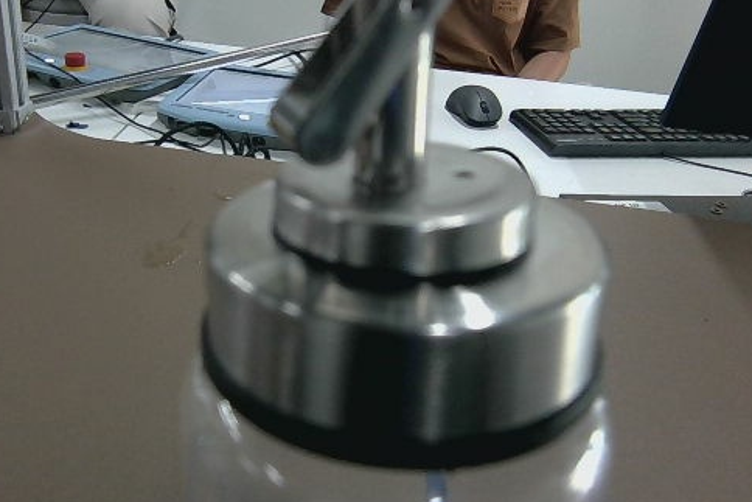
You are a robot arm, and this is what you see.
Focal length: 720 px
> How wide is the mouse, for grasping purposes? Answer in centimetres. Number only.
7.9
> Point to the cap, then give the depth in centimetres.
column 404, row 291, 19.4 cm
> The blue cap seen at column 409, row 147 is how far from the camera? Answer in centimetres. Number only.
blue cap not found
